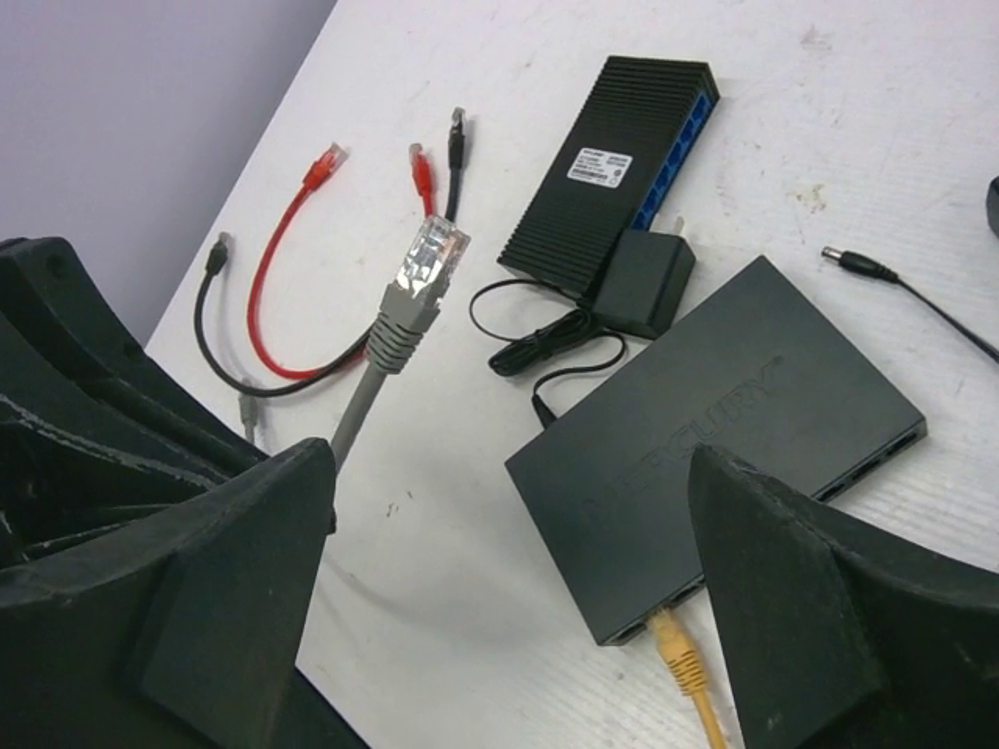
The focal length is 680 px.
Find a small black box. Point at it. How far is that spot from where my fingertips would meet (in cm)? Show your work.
Where the fingertips would meet: at (510, 457), depth ≈ 14.9 cm
Small black box: at (751, 383), depth ≈ 28.8 cm
Forward = object depth - fingertip depth = 28.8 - 14.9 = 13.9 cm
Right of the fingertips ≈ 10.0 cm
Down from the fingertips ≈ -1.4 cm
Distance = sqrt(forward^2 + right^2 + down^2) = sqrt(13.9^2 + 10.0^2 + (-1.4)^2) = 17.2 cm
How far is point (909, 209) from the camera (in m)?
0.302
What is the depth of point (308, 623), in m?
0.406
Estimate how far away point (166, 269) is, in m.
0.665
